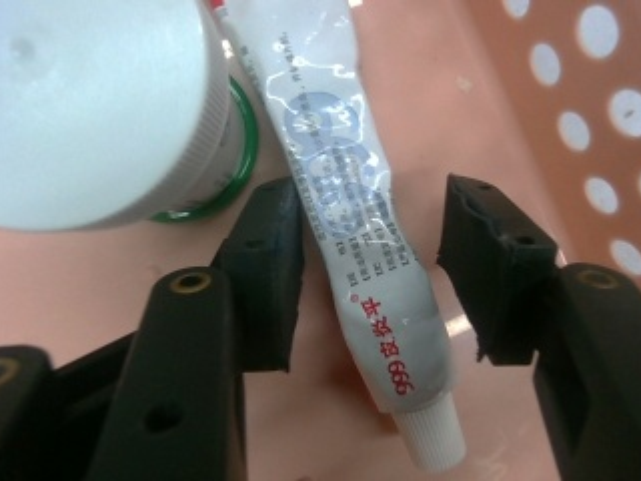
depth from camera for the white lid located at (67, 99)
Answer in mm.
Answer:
52 mm
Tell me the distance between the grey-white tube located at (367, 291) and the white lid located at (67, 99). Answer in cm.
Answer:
6.2 cm
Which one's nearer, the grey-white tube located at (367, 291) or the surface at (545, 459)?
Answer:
The grey-white tube located at (367, 291)
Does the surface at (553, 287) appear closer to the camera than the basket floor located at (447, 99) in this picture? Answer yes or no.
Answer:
Yes
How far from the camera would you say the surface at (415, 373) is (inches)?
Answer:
3.6 in
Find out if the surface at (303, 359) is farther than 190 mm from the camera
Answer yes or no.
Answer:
No
